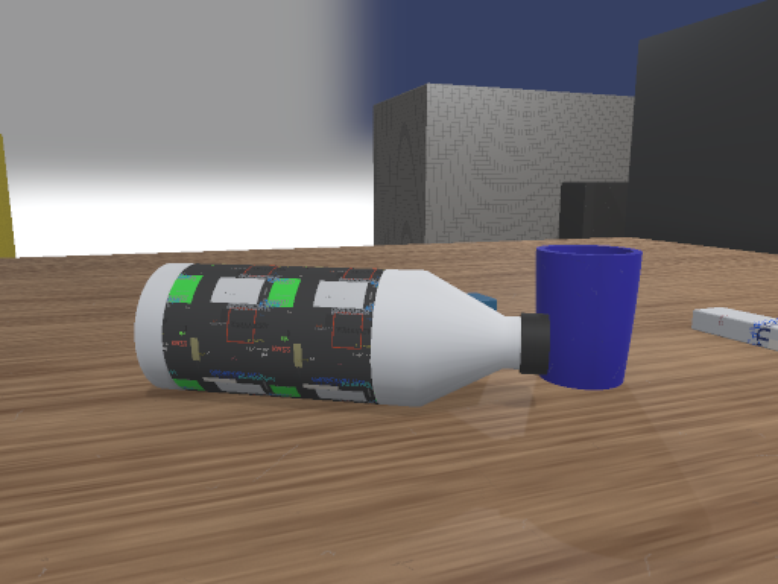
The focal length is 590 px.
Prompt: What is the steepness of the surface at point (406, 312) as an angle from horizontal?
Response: approx. 56 deg

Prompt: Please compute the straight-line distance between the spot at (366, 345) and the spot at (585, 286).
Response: approx. 13 centimeters

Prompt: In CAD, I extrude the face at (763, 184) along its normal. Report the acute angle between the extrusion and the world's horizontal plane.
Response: approx. 0 deg

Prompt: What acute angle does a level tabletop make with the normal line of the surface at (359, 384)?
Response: approx. 28 deg

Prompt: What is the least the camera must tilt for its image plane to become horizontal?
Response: approx. 80 deg

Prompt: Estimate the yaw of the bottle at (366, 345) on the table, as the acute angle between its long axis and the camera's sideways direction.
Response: approx. 11 deg

